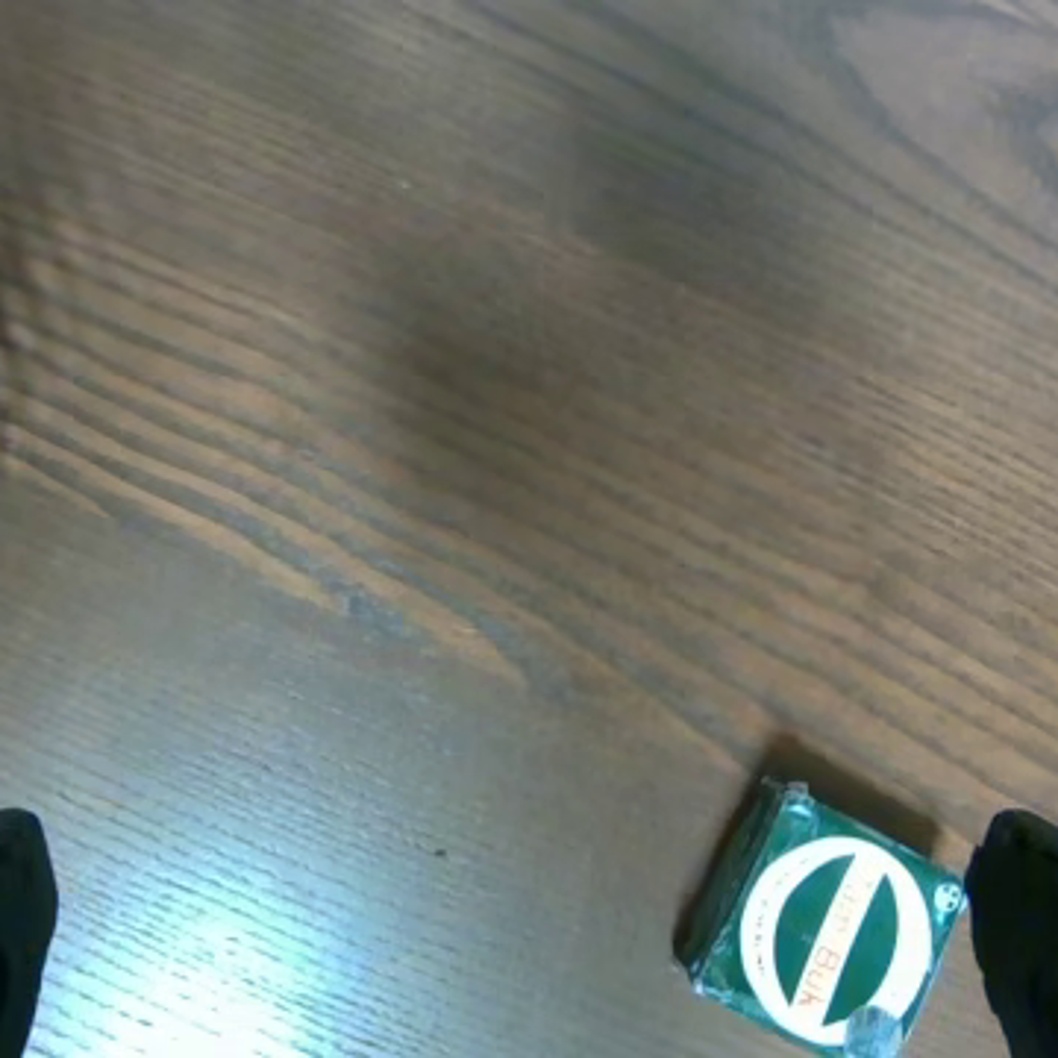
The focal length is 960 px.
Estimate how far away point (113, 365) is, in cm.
29.6
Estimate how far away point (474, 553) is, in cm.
29.8
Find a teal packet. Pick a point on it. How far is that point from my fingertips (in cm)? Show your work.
Where the fingertips would meet: at (494, 868), depth ≈ 9.5 cm
Teal packet: at (827, 909), depth ≈ 26.8 cm
Ahead = object depth - fingertip depth = 26.8 - 9.5 = 17.3 cm
Right of the fingertips ≈ 9.2 cm
Down from the fingertips ≈ 7.3 cm
Straight-line distance = √(ahead² + right² + down²) = √(17.3² + 9.2² + 7.3²) = 20.9 cm
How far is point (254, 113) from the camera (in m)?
0.312
